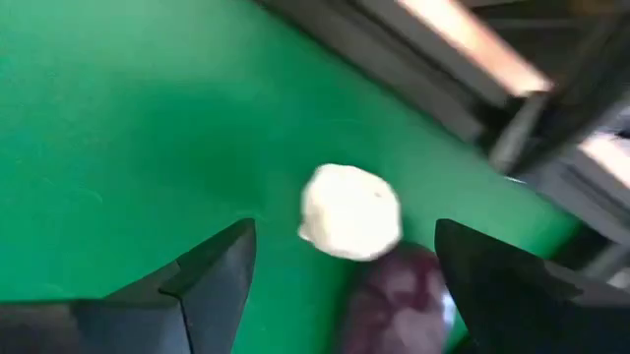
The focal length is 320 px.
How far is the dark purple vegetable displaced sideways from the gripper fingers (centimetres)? right 2.2 cm
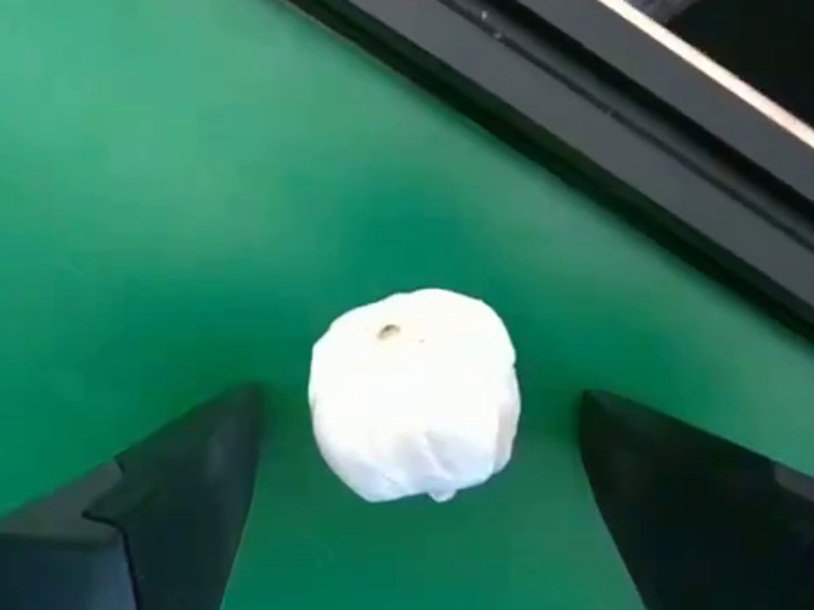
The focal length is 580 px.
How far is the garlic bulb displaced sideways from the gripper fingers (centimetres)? left 0.5 cm
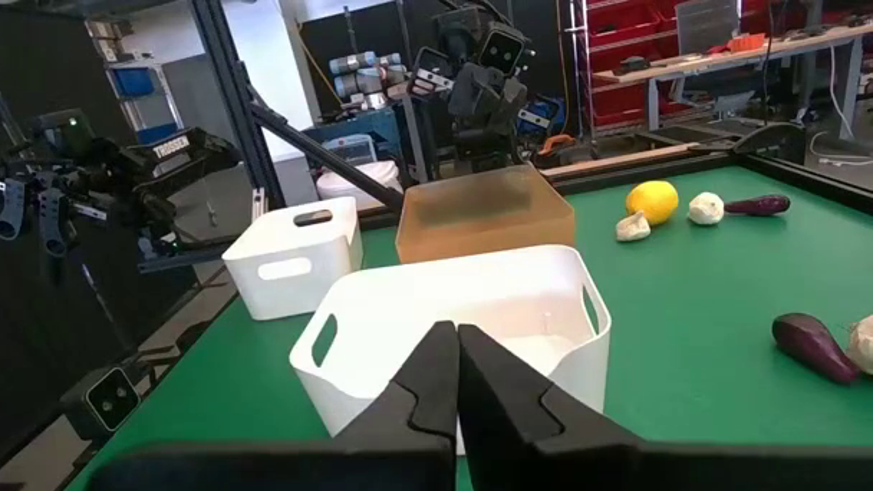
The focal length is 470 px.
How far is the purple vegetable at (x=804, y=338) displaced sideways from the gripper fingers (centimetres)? right 24.3 cm
